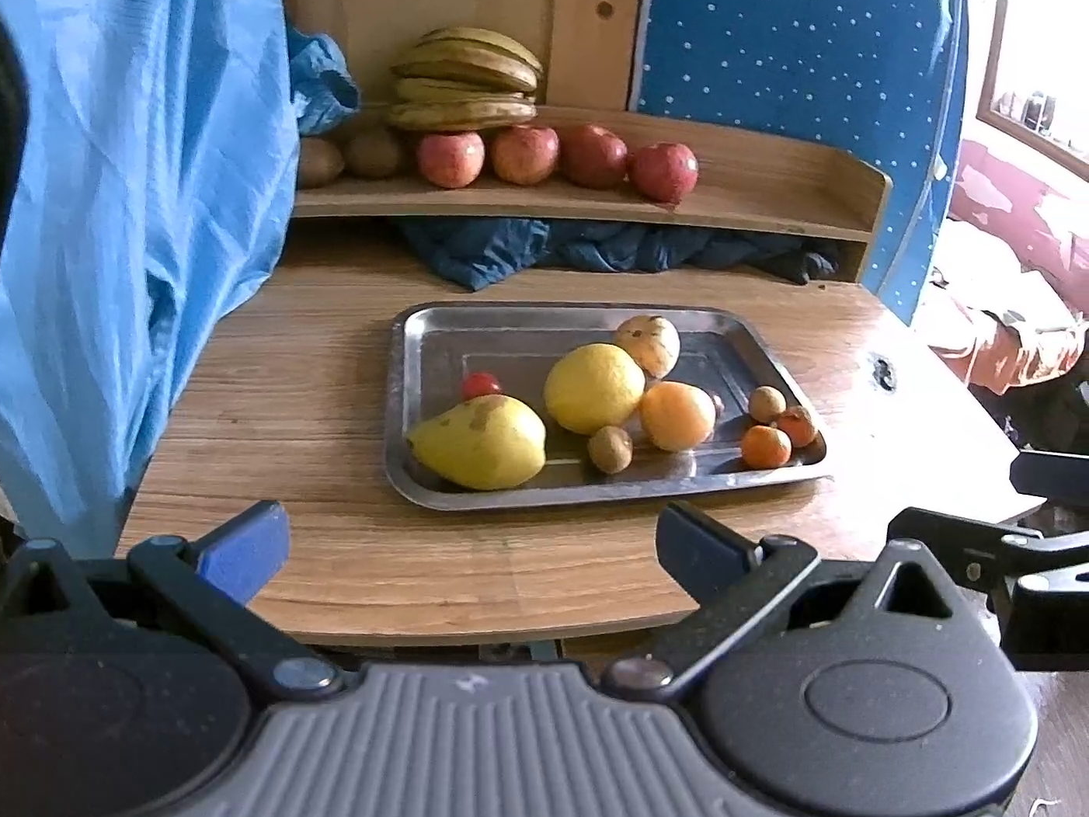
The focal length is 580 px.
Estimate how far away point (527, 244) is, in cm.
51.9
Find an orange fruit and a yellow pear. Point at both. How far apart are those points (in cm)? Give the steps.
Orange fruit: at (677, 415), depth ≈ 33.2 cm
Yellow pear: at (480, 440), depth ≈ 29.5 cm
Gap in the image plane ≈ 12.0 cm
Depth gap = 33.2 − 29.5 = 3.7 cm
Straight-line distance = √(gap in the image plane² + depth gap²) = √(12.0² + 3.7²) = 12.6 cm
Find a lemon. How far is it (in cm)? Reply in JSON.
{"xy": [591, 387], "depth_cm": 33.6}
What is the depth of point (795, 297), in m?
0.54
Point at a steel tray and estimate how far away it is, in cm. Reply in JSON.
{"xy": [436, 325], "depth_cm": 44.8}
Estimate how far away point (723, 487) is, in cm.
31.0
